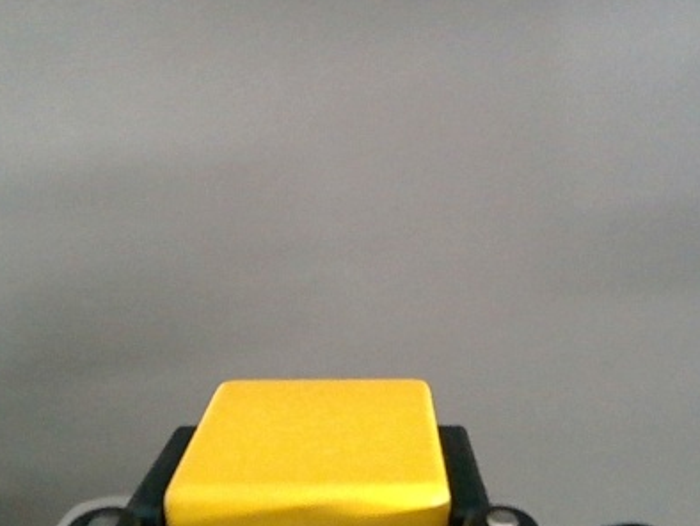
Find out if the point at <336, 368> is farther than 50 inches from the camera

no

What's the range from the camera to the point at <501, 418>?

0.496 metres

